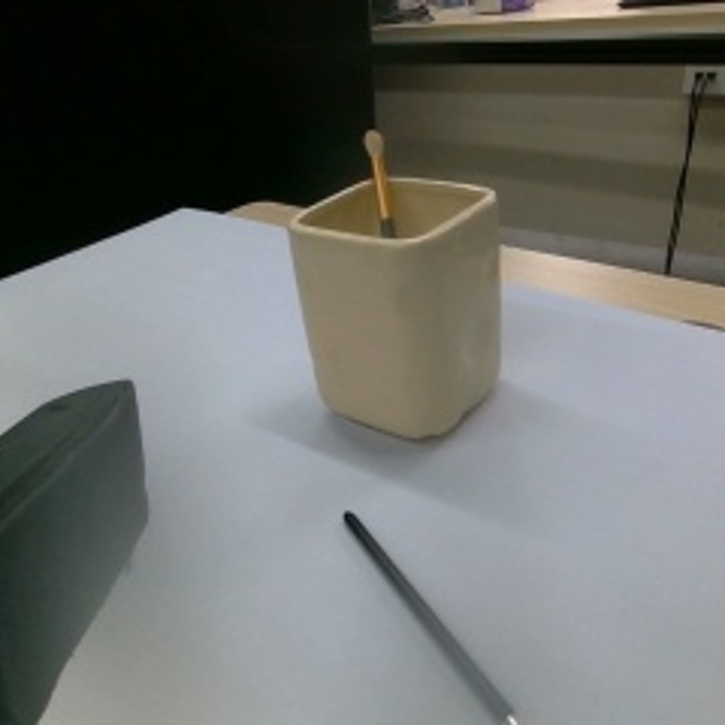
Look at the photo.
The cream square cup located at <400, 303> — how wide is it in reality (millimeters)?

Something like 97 mm.

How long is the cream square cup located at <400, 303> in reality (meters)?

About 0.136 m, I think.

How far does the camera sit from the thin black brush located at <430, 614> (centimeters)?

Roughly 24.2 cm from the viewpoint.

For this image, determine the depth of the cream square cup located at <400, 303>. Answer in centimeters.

About 28.4 cm from the camera.

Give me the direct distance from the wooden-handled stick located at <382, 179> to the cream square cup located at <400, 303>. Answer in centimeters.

Straight line: 9.4 cm.

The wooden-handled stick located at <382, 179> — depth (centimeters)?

It's about 34.4 cm away.

